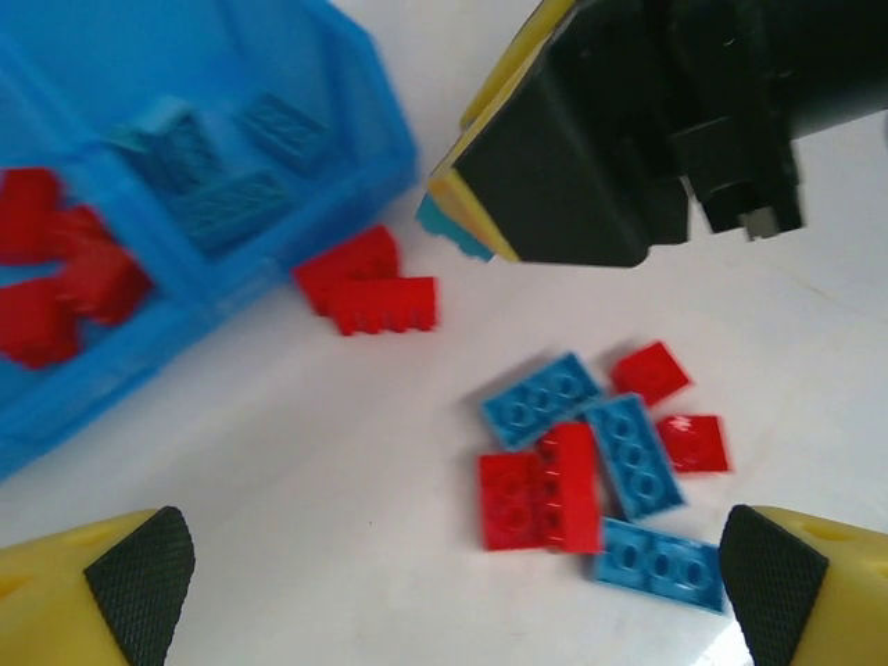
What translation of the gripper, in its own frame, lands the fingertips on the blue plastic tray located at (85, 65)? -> Go 25.4 cm left, 7.6 cm up and 34.8 cm forward.
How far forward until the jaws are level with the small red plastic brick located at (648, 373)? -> It's 20.0 cm.
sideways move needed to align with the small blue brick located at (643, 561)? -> I'd say 9.6 cm right.
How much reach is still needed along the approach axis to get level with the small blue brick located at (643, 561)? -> I'd say 12.5 cm.
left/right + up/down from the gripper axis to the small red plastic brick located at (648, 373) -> The in-plane displacement from the gripper axis to the small red plastic brick located at (648, 373) amounts to 11.3 cm right and 8.3 cm down.
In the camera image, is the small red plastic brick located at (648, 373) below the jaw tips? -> No.
